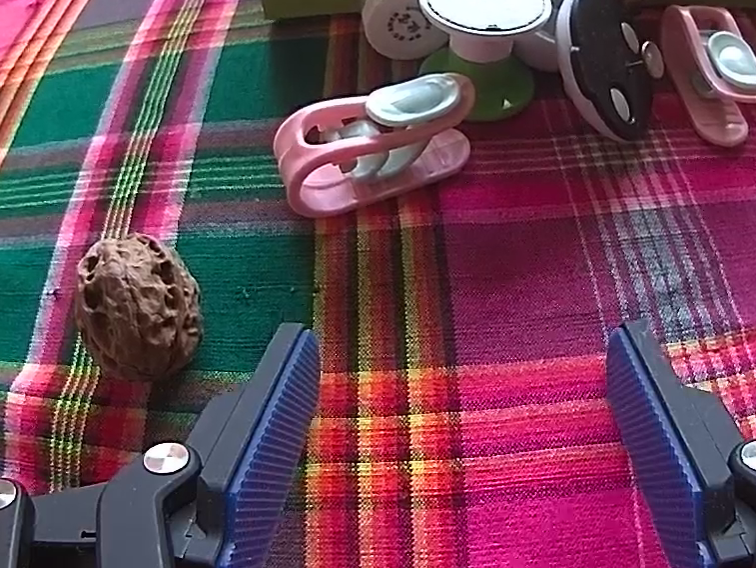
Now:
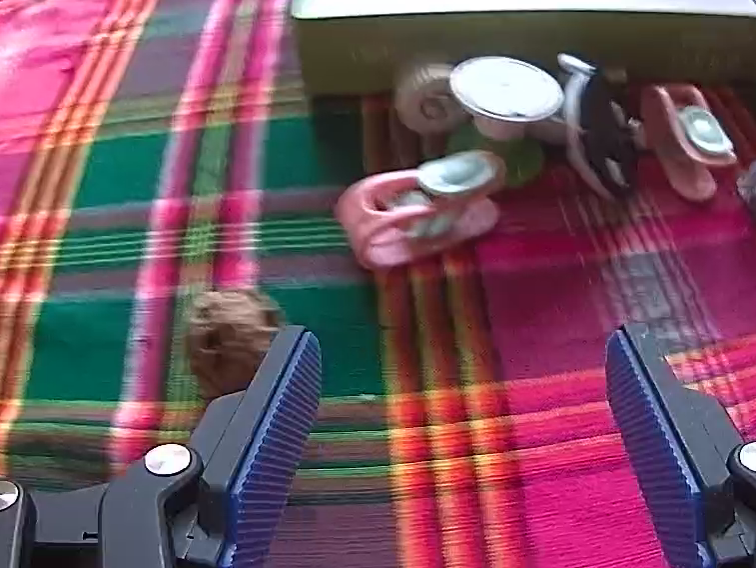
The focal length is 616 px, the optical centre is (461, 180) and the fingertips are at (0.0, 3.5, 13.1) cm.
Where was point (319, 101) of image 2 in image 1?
[282, 25]
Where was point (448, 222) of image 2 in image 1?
[405, 160]
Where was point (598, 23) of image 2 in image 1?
out of view
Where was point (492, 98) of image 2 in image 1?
[467, 10]
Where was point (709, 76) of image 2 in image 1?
[743, 2]
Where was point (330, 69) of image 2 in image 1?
out of view
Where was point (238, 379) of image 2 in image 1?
[126, 347]
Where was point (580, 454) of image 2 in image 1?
[544, 469]
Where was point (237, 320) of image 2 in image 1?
[124, 274]
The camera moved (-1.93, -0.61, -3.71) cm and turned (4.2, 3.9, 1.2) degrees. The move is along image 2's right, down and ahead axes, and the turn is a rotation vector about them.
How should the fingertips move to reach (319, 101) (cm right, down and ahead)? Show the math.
In image 1: (282, 25)
Lens distortion: small
Without the rotation = (282, 25) rotated by (-4.2, -3.9, -1.2) degrees = (236, 74)
Disparity in x = 236 - 319 = -83 px
Pixels from centre = 236 - 461 = -225 px
Depth = (focal length * move right - pixels from centre * move ahead) / disparity = (616 * (-1.93) - (-225) * (-3.71)) / (-83) = (-1188.88 - 834.75) / (-83) = -2023.63 / (-83) = 24.4 cm
Right of the camera = (x - centre x) * depth / focal length = (319 - 461) * 24.4 / 616 = -5.6 cm
Down from the camera = (y - centre y) * depth / focal length = (101 - 180) * 24.4 / 616 = -3.1 cm
From the fingertips = (right, down, depth) - fingertips = (-5.6, -3.1, 24.4) - (0.0, 3.5, 13.1) = (-5.6, -6.6, 11.3) cm
Between the fingers? no
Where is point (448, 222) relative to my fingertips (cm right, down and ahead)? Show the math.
In image 1: (405, 160)
Lens distortion: small
Without the rotation = (405, 160) rotated by (-4.2, -3.9, -1.2) degrees = (362, 207)
Disparity in x = 362 - 448 = -86 px
Pixels from centre = 362 - 461 = -99 px
Depth = (focal length * move right - pixels from centre * move ahead) / disparity = (616 * (-1.93) - (-99) * (-3.71)) / (-86) = (-1188.88 - 367.29) / (-86) = -1556.17 / (-86) = 18.1 cm
Right of the camera = (x - centre x) * depth / focal length = (448 - 461) * 18.1 / 616 = -0.4 cm
Down from the camera = (y - centre y) * depth / focal length = (222 - 180) * 18.1 / 616 = 1.2 cm
From the fingertips = (right, down, depth) - fingertips = (-0.4, 1.2, 18.1) - (0.0, 3.5, 13.1) = (-0.4, -2.3, 5.0) cm
Between the fingers? no
